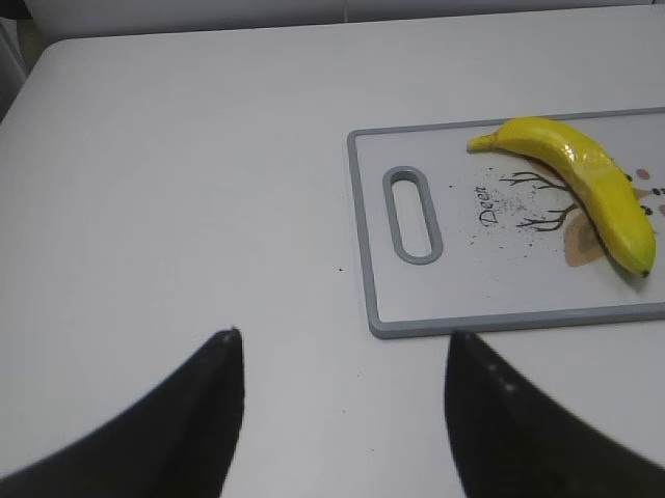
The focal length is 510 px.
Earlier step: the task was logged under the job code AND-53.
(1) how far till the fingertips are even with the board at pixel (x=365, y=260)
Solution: about 27.5 cm
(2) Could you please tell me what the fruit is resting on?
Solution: The banana is resting on a cutting board with a grey rim.
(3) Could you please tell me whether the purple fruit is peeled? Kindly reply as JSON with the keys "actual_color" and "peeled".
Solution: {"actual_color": "yellow", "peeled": false}
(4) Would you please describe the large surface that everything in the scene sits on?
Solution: Everything sits on a plain white tabletop.
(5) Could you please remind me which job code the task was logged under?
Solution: AND-53
